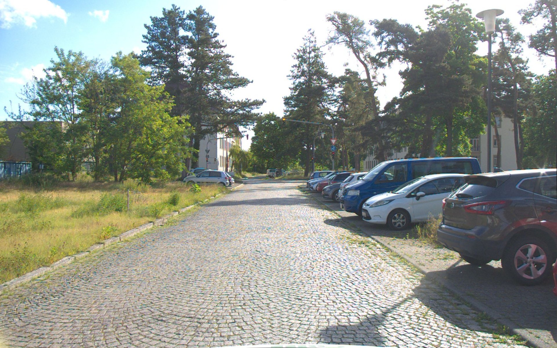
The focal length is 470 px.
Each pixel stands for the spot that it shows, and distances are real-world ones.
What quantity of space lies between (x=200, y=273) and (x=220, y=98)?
5374 centimetres

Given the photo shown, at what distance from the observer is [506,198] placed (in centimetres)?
670

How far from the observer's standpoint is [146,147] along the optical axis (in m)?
34.6

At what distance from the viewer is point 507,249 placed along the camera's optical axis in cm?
664

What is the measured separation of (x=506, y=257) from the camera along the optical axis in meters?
6.67

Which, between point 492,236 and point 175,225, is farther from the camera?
point 175,225

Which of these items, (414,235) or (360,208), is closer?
(414,235)

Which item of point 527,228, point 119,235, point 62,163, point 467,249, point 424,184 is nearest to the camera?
point 527,228

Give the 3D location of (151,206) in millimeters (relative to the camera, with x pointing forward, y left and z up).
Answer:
(16543, 4633, -1169)

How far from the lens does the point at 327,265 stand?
7568 mm

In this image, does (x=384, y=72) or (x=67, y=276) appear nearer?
(x=67, y=276)

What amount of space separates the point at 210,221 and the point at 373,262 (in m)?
7.58

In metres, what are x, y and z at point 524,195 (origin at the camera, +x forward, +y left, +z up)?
(6.72, -3.47, -0.33)

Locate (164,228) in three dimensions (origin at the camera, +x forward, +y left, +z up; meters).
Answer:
(13.61, 3.43, -1.58)

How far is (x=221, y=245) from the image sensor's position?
9778mm

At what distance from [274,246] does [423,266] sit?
3.04 metres

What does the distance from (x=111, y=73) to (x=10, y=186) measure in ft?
37.2

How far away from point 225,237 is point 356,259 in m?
3.80

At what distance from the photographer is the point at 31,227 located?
11635 millimetres

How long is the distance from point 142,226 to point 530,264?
9.82m

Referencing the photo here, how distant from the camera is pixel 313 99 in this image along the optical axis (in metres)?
77.7

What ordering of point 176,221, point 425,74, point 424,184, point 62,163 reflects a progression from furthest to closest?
1. point 425,74
2. point 62,163
3. point 176,221
4. point 424,184

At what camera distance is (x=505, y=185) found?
22.4 feet
